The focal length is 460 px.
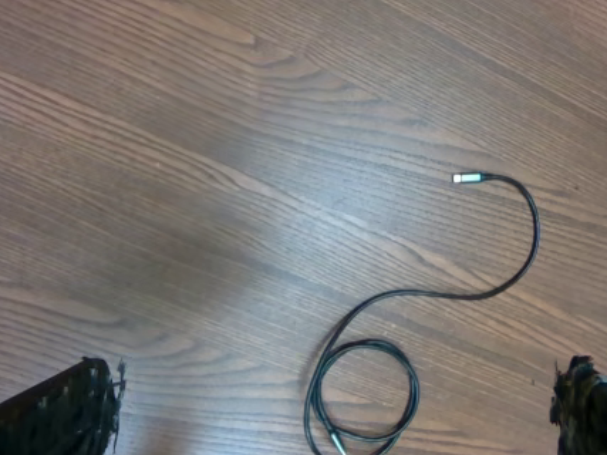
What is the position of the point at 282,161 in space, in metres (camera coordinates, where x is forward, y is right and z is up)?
(0.443, -0.019, 0.063)

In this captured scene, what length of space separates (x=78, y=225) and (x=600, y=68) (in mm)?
561

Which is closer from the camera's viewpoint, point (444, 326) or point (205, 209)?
point (205, 209)

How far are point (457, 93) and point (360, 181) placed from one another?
13.9 cm

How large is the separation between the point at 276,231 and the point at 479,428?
0.304 meters

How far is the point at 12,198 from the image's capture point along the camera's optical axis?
414 millimetres

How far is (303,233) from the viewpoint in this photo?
448mm

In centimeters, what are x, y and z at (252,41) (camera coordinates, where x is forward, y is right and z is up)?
(43.6, -4.7, 17.4)

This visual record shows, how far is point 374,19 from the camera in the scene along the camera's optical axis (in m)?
0.450

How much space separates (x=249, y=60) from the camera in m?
0.436

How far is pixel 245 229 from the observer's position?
1.447ft

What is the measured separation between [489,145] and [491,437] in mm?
313

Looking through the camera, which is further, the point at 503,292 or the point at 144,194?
the point at 503,292

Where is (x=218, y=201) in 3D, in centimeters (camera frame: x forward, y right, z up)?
(43.6, -7.8, 2.5)

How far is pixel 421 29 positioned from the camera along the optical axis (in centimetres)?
45.7

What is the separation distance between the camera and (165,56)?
16.76 inches

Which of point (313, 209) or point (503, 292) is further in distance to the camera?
point (503, 292)

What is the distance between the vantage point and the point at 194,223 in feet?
1.425

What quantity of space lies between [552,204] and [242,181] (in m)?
0.333

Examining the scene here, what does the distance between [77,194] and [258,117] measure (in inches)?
6.80

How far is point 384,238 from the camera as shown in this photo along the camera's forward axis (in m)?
0.460
